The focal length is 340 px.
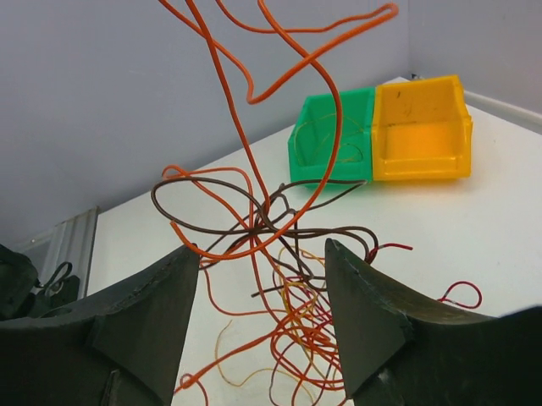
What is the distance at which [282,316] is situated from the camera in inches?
14.93

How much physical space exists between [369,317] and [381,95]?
1.682 feet

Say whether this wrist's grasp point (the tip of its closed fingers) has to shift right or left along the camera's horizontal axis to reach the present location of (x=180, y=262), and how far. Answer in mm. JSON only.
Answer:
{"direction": "left", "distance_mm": 27}

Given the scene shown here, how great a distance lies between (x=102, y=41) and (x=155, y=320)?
577mm

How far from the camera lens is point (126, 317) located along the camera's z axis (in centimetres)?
7.6

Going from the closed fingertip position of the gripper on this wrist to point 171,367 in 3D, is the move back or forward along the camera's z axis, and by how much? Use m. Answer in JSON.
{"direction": "back", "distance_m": 0.041}

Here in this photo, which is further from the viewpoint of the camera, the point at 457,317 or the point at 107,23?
the point at 107,23

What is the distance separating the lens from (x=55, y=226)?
67.4 cm

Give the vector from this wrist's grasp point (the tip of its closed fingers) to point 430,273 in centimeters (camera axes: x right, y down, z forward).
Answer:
(17.8, 5.6, 21.5)

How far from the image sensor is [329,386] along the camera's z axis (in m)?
0.309

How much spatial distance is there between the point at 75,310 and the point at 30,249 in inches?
27.91

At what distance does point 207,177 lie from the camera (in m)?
0.652

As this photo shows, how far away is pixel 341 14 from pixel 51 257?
27.55 inches

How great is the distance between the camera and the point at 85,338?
5.9 cm

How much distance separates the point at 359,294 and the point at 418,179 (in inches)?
17.03

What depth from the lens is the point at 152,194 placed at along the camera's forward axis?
64.4 cm

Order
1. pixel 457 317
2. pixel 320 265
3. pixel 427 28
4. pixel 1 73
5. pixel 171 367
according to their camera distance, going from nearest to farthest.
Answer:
pixel 457 317 < pixel 171 367 < pixel 320 265 < pixel 1 73 < pixel 427 28

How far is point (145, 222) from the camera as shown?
60.0 cm

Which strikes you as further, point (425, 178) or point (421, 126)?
point (421, 126)

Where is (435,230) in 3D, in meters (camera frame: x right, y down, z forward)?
(0.197, 0.031, 0.403)

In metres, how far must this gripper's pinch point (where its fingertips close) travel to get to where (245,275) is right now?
0.301

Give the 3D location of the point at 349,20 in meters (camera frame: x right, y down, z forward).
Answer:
(0.145, -0.349, 0.627)

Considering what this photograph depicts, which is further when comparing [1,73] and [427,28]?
[427,28]

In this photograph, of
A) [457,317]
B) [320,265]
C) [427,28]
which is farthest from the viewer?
[427,28]

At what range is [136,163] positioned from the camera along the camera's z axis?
25.86 inches

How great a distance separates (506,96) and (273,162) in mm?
408

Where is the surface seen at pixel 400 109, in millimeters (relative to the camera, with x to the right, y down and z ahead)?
(213, -160, 557)
